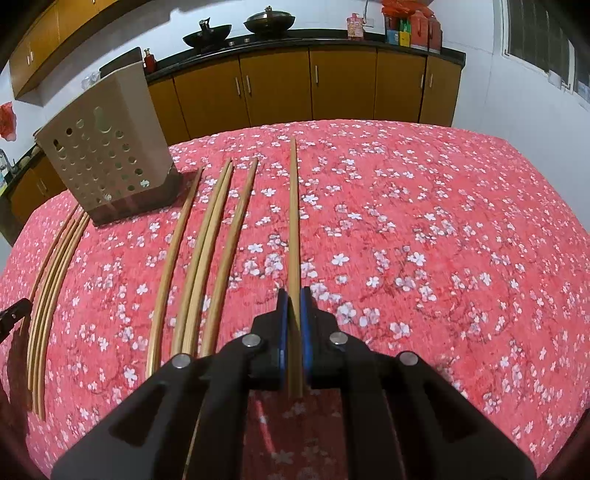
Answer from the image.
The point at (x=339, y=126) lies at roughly 0.292 m from the camera.
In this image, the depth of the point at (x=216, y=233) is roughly 0.169 m.
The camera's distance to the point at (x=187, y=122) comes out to 1.095 m.
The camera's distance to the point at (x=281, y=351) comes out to 0.070 m.
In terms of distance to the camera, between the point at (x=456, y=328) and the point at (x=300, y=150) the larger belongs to the point at (x=300, y=150).
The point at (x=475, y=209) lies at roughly 0.171 m from the camera.
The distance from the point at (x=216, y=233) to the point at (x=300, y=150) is 0.142 m.
